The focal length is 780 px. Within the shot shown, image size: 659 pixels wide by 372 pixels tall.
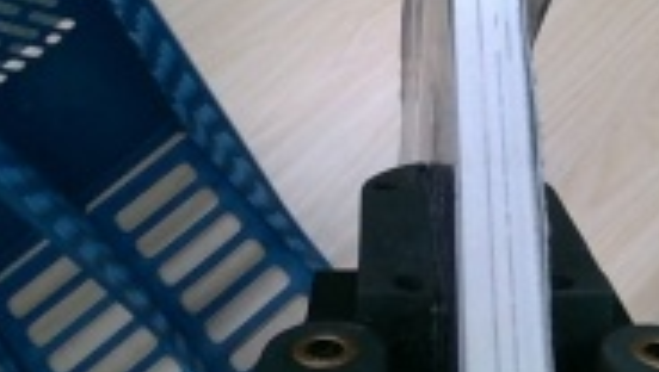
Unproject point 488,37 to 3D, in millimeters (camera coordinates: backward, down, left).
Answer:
(-76, -15, -16)

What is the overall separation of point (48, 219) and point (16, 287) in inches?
7.55

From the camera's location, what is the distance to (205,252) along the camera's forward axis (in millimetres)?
492

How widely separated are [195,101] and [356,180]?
0.495ft

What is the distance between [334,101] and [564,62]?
156 mm

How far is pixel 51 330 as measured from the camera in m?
0.483

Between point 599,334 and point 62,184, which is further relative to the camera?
point 62,184

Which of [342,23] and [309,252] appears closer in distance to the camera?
[309,252]

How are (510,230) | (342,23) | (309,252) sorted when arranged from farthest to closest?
(342,23), (309,252), (510,230)

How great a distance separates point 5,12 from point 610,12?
0.377 meters

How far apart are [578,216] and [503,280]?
0.424 metres

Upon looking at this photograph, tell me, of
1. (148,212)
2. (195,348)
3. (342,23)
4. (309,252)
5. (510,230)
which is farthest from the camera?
(342,23)

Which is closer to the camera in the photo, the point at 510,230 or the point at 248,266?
the point at 510,230

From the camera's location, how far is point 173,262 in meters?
0.492

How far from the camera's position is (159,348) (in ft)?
1.538

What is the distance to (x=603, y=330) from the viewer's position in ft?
0.257

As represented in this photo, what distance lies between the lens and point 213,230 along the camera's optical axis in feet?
1.629

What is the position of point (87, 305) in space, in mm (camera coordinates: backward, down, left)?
(-486, 74, 146)

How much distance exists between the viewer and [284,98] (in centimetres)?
53.0

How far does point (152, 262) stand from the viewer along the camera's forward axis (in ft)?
1.620

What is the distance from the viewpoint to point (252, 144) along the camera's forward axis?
51.8cm

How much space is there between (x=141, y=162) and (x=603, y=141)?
301mm

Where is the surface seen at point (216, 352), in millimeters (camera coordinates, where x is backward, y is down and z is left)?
(-465, 99, 66)
